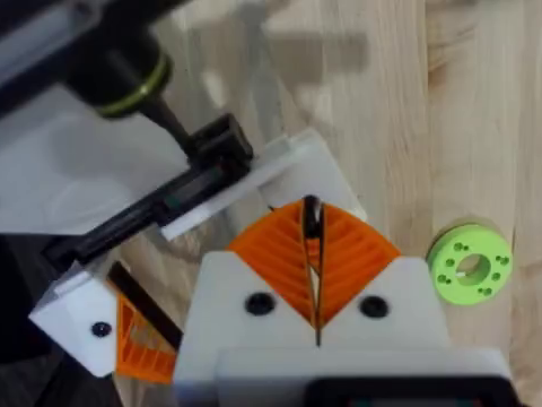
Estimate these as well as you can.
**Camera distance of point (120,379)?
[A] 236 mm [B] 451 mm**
[B] 451 mm

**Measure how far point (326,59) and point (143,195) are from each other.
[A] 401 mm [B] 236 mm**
[B] 236 mm

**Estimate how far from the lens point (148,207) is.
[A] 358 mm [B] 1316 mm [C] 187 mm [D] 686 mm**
[C] 187 mm

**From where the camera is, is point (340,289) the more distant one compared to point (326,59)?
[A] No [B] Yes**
[A] No

